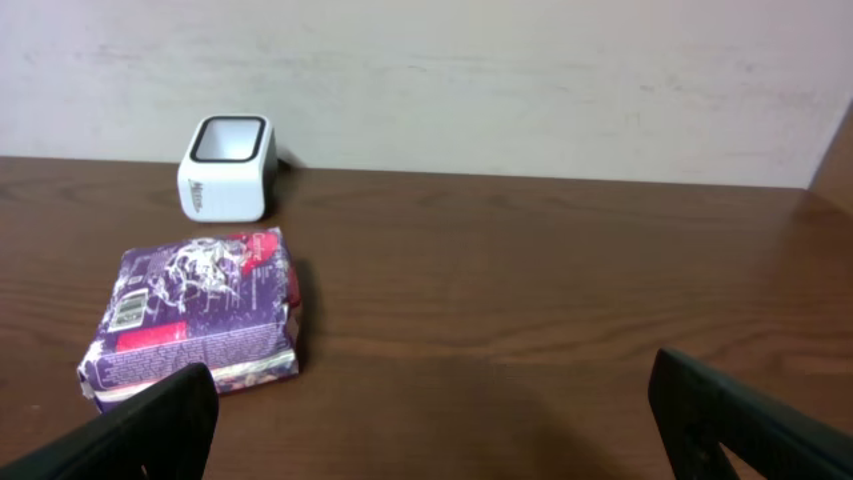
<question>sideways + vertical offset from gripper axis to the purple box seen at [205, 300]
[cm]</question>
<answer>To center the purple box seen at [205, 300] on the tool axis, the gripper moves 14 centimetres left and 8 centimetres down.</answer>
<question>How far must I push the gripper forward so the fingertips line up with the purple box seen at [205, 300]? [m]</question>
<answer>The purple box seen at [205, 300]: 0.16 metres.</answer>
